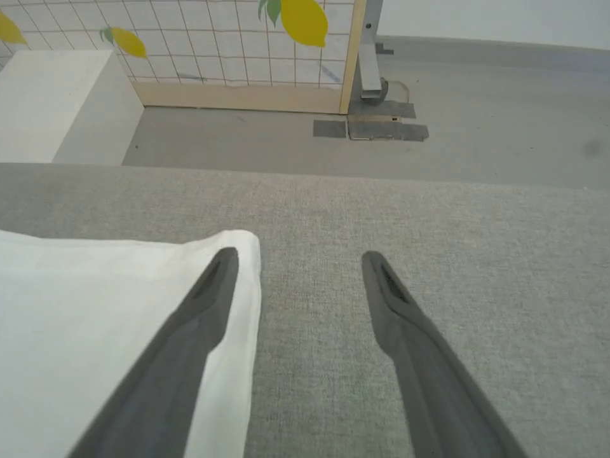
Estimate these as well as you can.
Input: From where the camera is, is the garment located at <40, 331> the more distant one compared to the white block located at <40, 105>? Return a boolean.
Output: False
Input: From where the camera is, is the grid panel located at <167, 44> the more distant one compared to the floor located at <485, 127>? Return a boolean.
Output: False
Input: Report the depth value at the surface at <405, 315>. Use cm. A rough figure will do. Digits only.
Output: 8
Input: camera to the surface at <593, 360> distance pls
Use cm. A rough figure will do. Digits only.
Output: 14
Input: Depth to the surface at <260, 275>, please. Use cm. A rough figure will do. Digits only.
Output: 15
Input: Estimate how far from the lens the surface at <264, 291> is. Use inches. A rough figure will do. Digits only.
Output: 6
